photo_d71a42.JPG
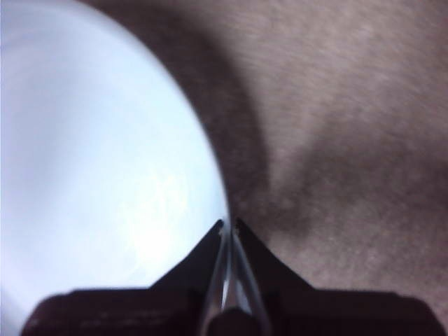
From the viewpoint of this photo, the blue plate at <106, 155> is 6.4 inches away.
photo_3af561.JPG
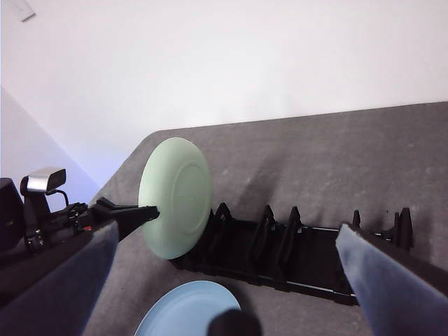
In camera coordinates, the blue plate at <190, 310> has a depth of 21.5 inches.
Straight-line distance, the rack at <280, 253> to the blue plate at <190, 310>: 8.0 inches.
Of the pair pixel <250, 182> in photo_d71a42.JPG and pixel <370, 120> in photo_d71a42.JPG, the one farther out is pixel <250, 182> in photo_d71a42.JPG.
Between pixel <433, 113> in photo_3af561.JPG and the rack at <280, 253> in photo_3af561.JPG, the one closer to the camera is the rack at <280, 253> in photo_3af561.JPG.
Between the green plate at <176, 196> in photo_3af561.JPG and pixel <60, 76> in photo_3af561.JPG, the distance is 35.8 inches.
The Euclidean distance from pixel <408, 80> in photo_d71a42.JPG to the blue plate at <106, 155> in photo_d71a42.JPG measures 5.5 inches.
